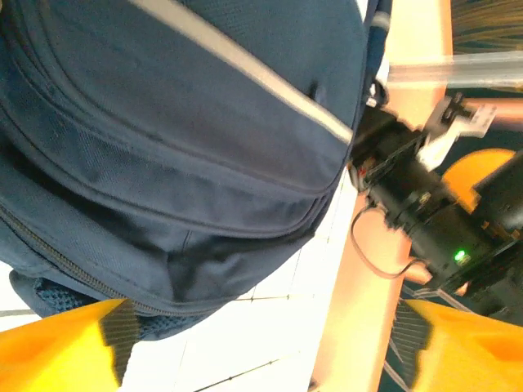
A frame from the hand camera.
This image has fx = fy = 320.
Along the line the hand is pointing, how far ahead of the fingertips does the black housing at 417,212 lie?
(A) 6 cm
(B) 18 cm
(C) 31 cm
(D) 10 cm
(B)
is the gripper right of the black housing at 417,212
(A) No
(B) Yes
(A)
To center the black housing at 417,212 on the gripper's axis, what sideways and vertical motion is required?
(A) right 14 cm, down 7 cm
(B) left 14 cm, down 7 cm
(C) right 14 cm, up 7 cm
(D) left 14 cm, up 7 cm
(A)
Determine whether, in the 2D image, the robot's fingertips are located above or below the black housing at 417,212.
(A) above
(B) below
(B)
